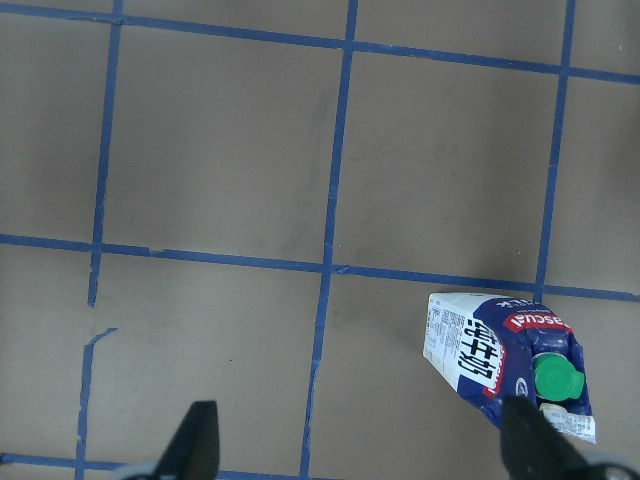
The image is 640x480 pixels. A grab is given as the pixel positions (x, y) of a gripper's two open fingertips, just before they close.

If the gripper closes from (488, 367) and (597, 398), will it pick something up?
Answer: Yes

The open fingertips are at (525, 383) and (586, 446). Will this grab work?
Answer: No

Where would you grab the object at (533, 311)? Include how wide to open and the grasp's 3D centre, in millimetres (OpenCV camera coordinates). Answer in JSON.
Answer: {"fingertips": [[498, 401], [591, 384]], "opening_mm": 70, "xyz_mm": [161, 115, 339]}

